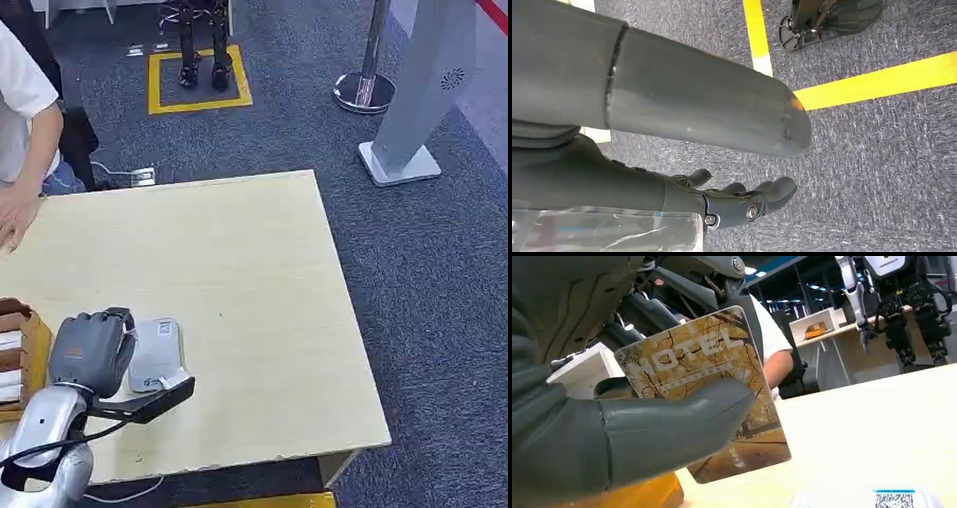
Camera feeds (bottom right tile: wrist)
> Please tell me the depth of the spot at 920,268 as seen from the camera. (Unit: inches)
Approx. 63.9 in
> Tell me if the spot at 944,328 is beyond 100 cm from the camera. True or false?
True
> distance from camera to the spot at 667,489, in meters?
Approx. 0.280 m
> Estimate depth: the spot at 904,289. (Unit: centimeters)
Approx. 171.4 cm
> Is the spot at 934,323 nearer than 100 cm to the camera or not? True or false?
False
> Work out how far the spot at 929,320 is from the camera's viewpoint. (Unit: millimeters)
Approx. 1684 mm
